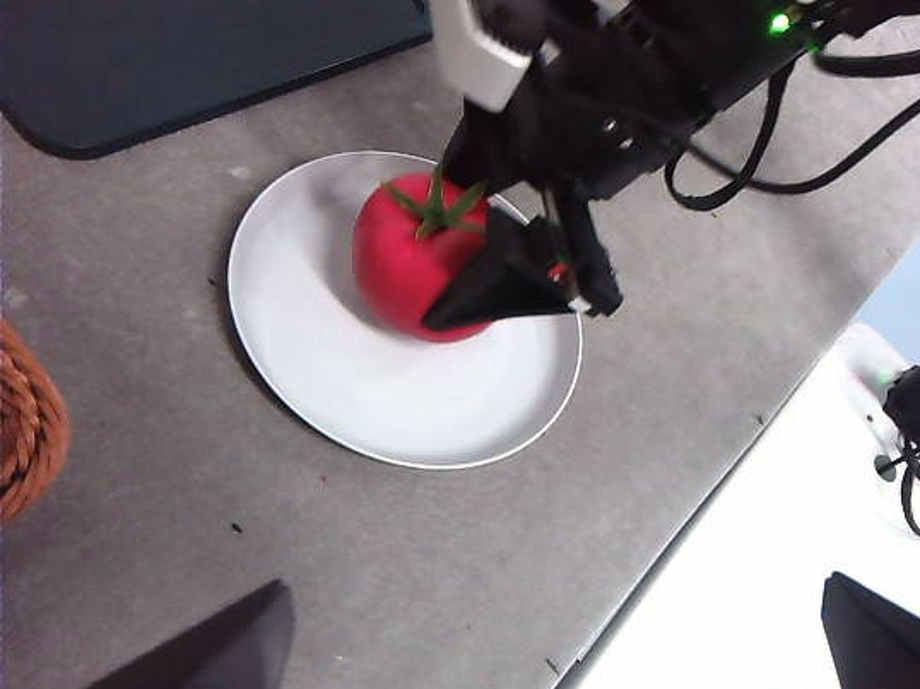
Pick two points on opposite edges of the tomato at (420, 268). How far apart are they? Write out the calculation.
Actual size ≈ 7.9 cm
Opposite edges: (419, 175), (422, 337)
Apparent size = √((422 - 419)² + (337 - 175)²) = 162 px
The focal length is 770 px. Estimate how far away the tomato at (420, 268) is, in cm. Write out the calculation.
Depth = focal length × actual size / apparent size = 770 × 7.9 / 162 = 37.5 cm
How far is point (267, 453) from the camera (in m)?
0.359
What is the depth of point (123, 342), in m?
0.350
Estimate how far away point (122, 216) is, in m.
0.372
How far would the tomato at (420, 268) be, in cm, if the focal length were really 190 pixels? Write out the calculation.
Depth = focal length × actual size / apparent size = 190 × 7.9 / 162 = 9.3 cm
